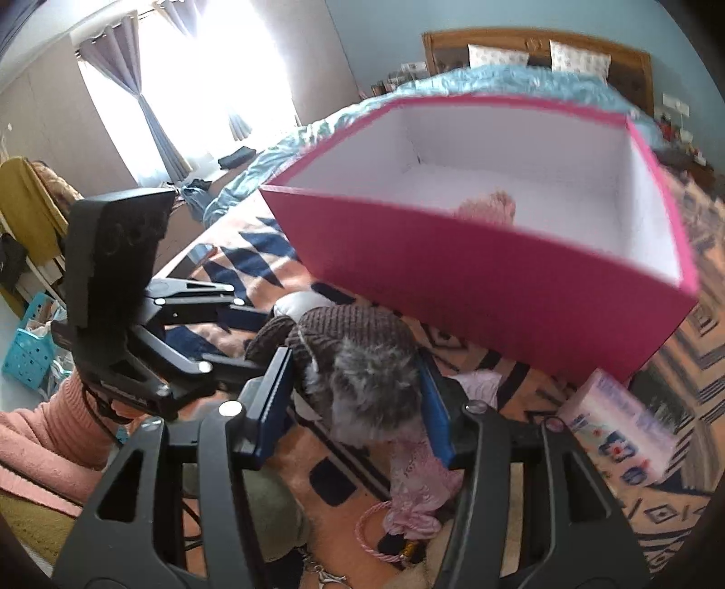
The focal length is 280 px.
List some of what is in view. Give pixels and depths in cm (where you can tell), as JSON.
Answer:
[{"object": "pink cord", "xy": [372, 526]}, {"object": "open pink box", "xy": [499, 281], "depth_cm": 12.3}, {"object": "pink lacy cloth", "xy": [417, 490], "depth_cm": 9.9}, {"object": "pink packet", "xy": [621, 431]}]

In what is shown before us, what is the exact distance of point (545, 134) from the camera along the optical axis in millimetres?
215

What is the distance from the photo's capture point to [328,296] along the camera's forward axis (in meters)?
0.254

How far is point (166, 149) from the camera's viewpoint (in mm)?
1678

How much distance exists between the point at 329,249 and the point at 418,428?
0.484ft

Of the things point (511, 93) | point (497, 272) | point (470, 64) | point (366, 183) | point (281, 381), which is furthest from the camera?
point (470, 64)

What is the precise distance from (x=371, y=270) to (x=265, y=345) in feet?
0.300

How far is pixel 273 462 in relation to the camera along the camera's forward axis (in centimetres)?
16.1

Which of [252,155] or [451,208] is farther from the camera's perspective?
[252,155]

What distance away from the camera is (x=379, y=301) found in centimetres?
22.8

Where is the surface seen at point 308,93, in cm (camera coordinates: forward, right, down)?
(214.2, -40.0, -178.9)

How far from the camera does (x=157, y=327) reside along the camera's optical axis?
148mm

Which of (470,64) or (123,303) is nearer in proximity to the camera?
(123,303)

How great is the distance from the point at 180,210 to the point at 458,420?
217.6cm

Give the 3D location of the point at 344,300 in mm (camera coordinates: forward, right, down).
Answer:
(245, -6, 14)

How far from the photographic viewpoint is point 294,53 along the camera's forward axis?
6.100 ft

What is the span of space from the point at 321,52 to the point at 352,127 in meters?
2.700

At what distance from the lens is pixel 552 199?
23.6 centimetres
